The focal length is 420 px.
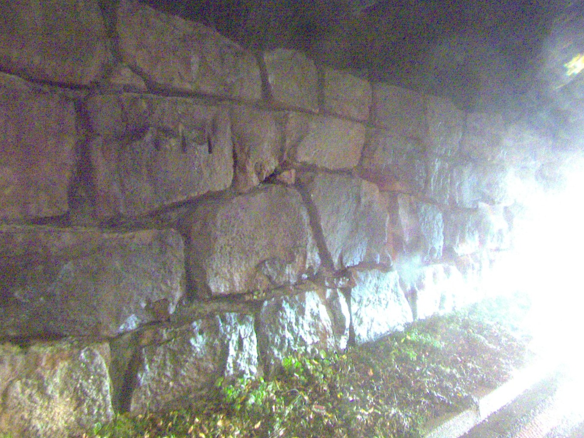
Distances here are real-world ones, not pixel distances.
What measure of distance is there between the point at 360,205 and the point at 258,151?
4.02 ft

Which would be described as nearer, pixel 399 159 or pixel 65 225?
pixel 65 225

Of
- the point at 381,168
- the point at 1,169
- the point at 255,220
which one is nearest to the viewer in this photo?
the point at 1,169

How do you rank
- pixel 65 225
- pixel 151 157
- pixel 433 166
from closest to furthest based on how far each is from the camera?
1. pixel 65 225
2. pixel 151 157
3. pixel 433 166

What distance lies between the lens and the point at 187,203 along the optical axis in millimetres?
2872

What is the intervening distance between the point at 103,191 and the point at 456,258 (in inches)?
162

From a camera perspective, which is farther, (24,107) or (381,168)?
(381,168)

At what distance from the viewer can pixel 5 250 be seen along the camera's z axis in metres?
2.02

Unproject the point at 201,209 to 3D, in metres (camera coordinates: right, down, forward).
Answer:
(-0.59, -0.06, 2.78)

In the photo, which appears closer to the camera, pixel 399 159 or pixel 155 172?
pixel 155 172

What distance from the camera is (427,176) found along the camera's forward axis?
4485 millimetres

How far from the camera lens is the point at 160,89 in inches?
108

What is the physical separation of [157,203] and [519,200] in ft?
18.9

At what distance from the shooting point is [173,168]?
103 inches

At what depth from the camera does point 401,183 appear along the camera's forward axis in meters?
4.30

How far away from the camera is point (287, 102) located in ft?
10.9

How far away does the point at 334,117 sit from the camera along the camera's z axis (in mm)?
3640

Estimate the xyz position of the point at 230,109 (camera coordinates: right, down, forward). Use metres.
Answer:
(-0.42, -0.73, 2.91)

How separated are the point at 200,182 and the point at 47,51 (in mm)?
1074

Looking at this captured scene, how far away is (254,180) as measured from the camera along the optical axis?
3.05m

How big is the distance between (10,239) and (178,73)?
1.31 meters

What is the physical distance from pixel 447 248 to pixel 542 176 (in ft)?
10.2

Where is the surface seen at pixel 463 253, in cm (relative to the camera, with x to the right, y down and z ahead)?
(207, 39, 511)
